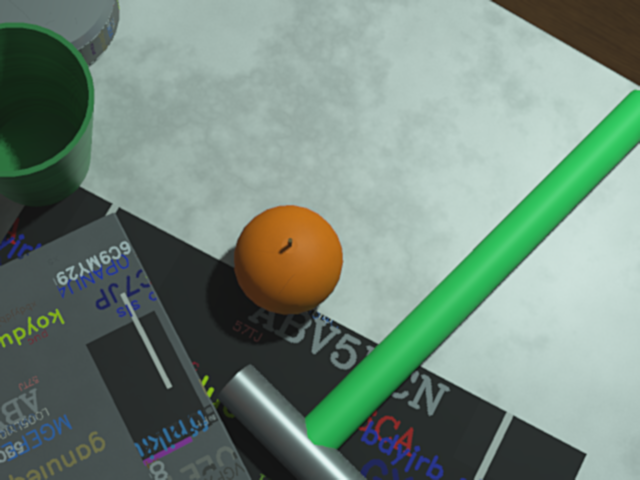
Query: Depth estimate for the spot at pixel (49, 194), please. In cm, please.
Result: Approximately 72.5 cm.
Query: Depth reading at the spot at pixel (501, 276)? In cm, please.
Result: Approximately 73.2 cm.
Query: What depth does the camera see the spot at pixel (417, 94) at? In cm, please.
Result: Approximately 78.4 cm.
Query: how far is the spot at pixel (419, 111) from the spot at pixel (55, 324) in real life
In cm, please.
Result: Approximately 25.5 cm.
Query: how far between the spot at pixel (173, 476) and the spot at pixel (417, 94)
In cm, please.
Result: Approximately 27.7 cm.
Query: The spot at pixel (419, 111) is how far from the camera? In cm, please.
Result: Approximately 78.0 cm.
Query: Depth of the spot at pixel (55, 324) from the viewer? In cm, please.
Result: Approximately 70.6 cm.
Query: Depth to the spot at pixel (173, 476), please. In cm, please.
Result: Approximately 68.5 cm.
